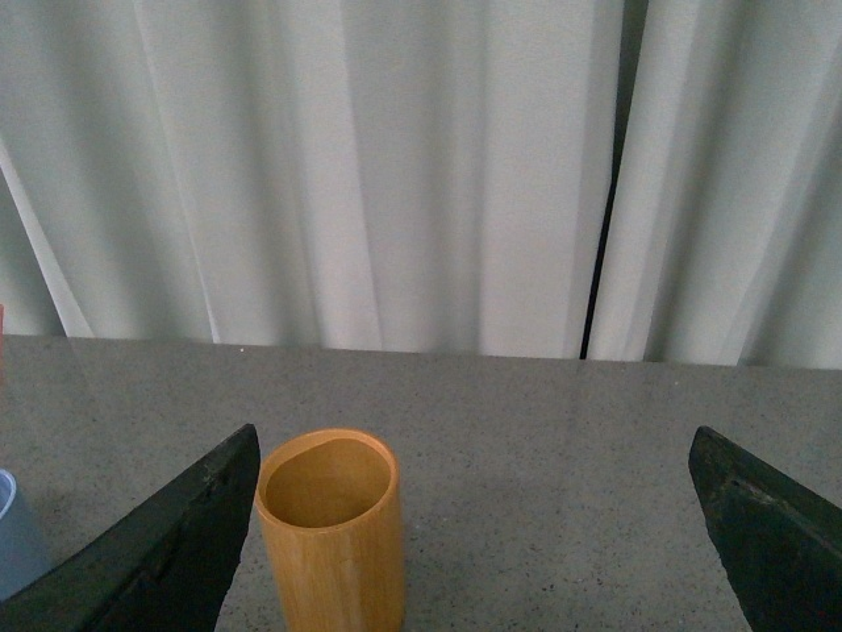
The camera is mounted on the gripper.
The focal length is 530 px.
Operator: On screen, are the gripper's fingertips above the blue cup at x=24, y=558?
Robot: Yes.
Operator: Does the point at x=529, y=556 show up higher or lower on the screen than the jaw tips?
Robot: The point at x=529, y=556 is lower in the picture.
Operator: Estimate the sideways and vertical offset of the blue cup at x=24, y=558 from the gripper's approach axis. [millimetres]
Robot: Move the gripper 265 mm to the left and 229 mm down.
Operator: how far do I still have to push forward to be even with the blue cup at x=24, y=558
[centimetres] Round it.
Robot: 14 cm more.
